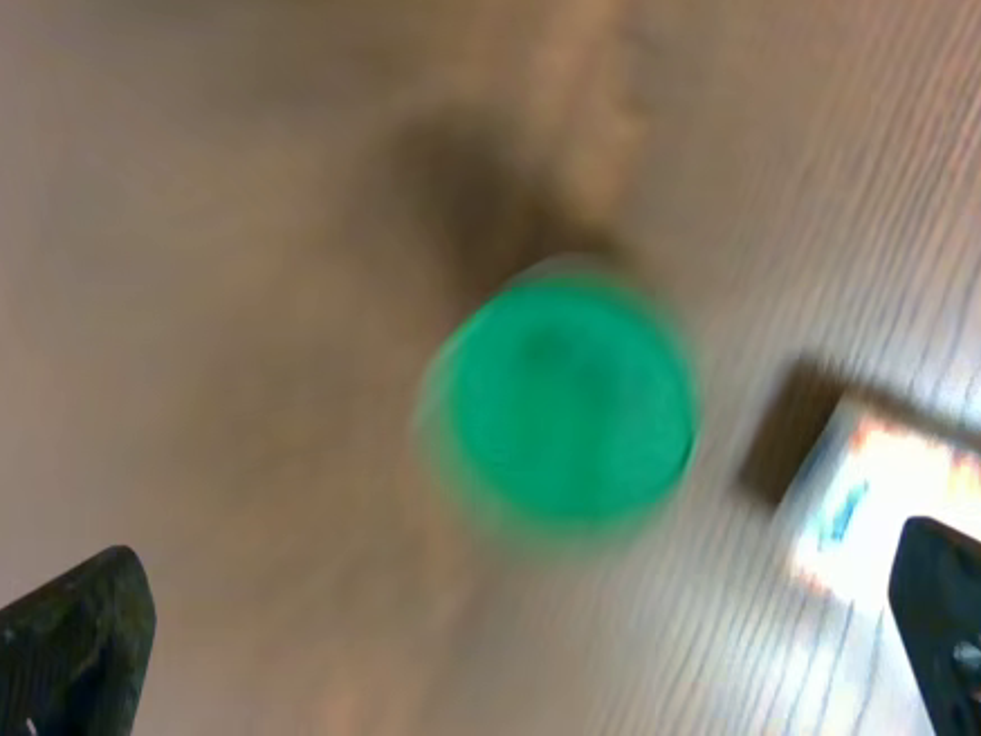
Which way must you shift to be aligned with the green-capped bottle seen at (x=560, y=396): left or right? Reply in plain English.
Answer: Aligning the TCP with the green-capped bottle seen at (x=560, y=396) requires a shift to the right.
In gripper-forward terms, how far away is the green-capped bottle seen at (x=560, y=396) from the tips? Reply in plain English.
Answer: The remaining forward travel before the fingers are even with the green-capped bottle seen at (x=560, y=396) is 3.0 in.
